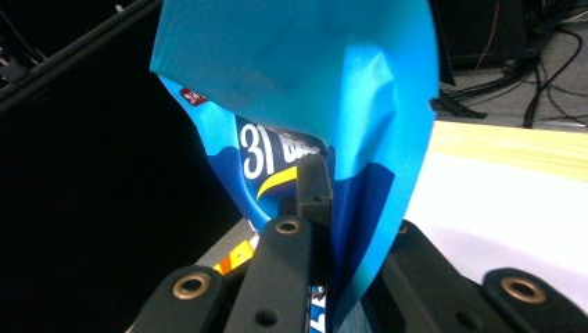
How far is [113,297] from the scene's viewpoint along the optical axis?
0.996 metres

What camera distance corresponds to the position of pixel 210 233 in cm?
114.6

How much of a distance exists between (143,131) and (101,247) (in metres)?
0.389

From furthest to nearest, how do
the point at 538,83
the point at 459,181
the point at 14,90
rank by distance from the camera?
the point at 538,83 → the point at 14,90 → the point at 459,181

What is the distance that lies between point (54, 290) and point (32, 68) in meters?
0.632

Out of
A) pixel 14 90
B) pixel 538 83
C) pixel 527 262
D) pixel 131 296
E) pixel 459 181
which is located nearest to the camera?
pixel 527 262

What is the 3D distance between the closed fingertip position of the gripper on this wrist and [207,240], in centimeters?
112.6

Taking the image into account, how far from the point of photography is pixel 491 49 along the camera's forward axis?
1.276m

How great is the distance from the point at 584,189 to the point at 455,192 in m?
0.098

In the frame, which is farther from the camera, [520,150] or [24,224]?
[24,224]

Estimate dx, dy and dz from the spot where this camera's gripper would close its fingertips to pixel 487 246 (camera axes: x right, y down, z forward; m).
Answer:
(0.160, 0.063, 0.148)

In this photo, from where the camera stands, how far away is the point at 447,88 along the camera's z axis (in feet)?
4.591

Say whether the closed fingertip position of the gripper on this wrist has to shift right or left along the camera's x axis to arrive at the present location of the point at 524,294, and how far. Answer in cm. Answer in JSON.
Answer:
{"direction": "right", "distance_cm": 3.3}

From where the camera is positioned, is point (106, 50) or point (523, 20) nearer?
point (106, 50)

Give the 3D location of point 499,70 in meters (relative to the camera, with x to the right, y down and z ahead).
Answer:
(0.922, -0.429, 1.336)

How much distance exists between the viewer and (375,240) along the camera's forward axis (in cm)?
6.5

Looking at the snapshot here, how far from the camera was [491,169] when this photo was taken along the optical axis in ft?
1.033

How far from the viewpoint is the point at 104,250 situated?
94.4 centimetres

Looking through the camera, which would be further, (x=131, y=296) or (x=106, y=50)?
(x=131, y=296)

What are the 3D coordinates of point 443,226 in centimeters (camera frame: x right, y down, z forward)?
(14.7, 6.0, 29.5)

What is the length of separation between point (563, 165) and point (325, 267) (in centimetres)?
33.7

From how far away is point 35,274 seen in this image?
85.2cm

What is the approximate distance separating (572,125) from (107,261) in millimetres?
1591

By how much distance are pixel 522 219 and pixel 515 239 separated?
2.1 centimetres

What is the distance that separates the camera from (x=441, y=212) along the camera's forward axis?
30.7 centimetres

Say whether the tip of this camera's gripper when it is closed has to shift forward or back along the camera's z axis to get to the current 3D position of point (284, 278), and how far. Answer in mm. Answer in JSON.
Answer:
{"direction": "back", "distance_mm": 55}

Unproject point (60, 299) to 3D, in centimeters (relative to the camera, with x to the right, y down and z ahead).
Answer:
(-70.3, 40.1, 90.2)
